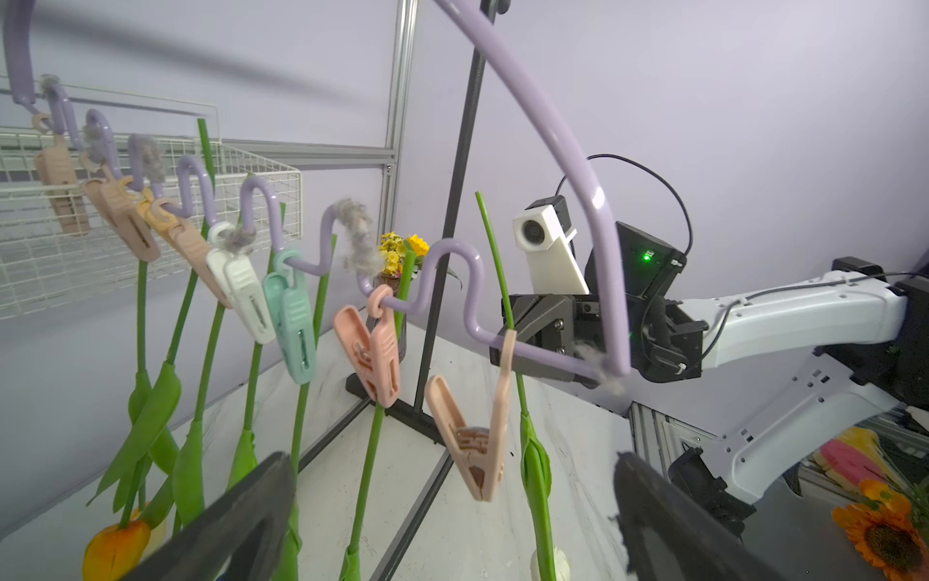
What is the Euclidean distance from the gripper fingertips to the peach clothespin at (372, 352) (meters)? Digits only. 0.071
